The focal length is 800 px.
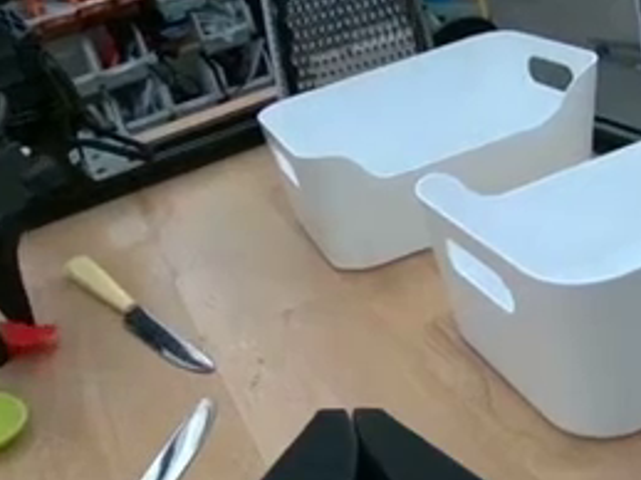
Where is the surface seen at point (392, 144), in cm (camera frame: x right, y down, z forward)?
(5.0, -6.7, 58.5)

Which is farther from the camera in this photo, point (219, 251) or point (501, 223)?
point (219, 251)

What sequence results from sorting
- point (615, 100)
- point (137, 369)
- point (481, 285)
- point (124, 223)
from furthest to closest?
point (615, 100) > point (124, 223) > point (137, 369) > point (481, 285)

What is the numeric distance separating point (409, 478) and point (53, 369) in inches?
17.38

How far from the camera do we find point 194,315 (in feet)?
1.646

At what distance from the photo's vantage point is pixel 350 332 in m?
0.443

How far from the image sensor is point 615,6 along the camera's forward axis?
387.2 centimetres

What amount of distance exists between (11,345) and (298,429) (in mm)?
236

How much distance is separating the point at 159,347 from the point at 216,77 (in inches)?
80.37

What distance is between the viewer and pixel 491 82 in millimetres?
597

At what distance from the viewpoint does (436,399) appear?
37.5 cm

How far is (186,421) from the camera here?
40.2 cm

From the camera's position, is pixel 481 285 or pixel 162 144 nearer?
pixel 481 285

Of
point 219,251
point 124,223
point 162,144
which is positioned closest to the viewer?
point 219,251

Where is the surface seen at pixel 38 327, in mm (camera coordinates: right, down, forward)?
(-190, 59, 524)

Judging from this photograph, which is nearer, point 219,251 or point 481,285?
point 481,285

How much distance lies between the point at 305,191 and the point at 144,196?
27.9cm

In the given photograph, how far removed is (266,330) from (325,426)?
1.218ft

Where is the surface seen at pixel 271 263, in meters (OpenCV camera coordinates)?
(-0.034, 0.017, 0.540)

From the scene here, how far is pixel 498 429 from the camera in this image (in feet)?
1.137

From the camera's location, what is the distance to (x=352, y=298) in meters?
0.475

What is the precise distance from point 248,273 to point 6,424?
0.187m

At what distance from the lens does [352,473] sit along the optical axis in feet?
0.269
